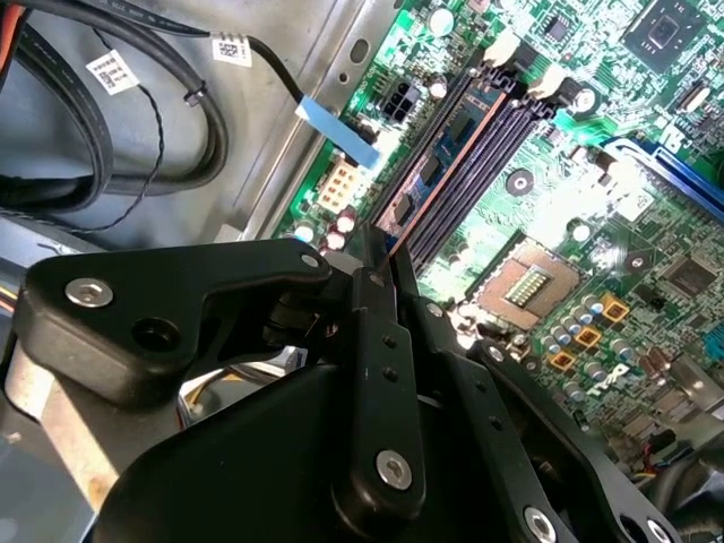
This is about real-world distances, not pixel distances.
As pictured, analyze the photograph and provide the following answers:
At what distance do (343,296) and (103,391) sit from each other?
0.061 meters

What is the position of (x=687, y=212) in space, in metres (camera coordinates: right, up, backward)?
(0.147, 0.027, -0.200)

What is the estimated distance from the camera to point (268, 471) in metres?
0.062

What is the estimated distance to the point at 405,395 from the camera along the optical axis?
0.259ft

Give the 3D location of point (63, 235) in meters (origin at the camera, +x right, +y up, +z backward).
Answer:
(-0.105, 0.012, -0.156)

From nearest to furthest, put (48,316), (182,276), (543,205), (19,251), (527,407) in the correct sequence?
(48,316)
(182,276)
(527,407)
(19,251)
(543,205)

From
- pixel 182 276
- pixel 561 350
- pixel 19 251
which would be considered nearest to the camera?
pixel 182 276

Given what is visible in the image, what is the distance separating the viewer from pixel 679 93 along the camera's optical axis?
0.174 m

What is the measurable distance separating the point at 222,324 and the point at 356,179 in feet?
0.338

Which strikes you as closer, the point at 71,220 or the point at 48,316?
the point at 48,316

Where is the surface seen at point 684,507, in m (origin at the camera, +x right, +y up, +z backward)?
(0.148, -0.108, -0.202)

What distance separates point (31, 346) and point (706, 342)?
0.289 m

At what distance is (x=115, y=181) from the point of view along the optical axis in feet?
0.606

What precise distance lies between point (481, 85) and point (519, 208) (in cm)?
5.8

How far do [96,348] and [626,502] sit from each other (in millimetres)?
96

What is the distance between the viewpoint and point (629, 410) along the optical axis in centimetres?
26.4

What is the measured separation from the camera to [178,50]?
6.73 inches

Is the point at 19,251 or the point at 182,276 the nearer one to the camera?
the point at 182,276

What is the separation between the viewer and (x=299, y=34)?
0.574 feet

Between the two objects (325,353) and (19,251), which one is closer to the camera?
(325,353)

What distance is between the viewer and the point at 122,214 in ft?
0.685

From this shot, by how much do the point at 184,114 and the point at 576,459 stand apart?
186 mm

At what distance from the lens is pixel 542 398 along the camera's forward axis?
0.108 m
